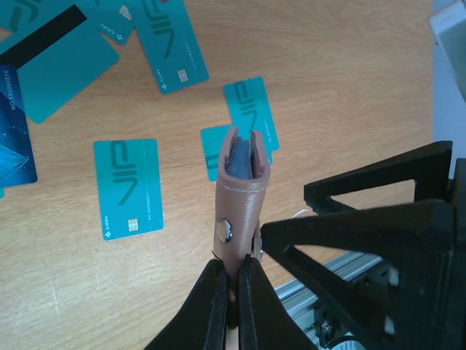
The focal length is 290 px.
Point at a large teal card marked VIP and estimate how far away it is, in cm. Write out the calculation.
Pixel: (127, 164)
Endpoints: (125, 141), (134, 234)
Apparent size = sqrt((134 - 125)^2 + (234 - 141)^2) = 93 px
Physical size: about 8.4 cm
Distance from the camera = focal length * physical size / apparent size = 290 * 8.4 / 93 = 26.2 cm
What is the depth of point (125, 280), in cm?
25.6
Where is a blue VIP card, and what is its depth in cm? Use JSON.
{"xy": [162, 23], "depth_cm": 25.6}
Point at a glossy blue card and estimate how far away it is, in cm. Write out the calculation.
Pixel: (59, 54)
Endpoints: (20, 82), (92, 24)
Apparent size = sqrt((92 - 20)^2 + (82 - 24)^2) = 92 px
Physical size: about 7.1 cm
Distance from the camera = focal length * physical size / apparent size = 290 * 7.1 / 92 = 22.4 cm
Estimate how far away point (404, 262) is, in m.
0.085
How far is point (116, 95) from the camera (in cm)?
24.0
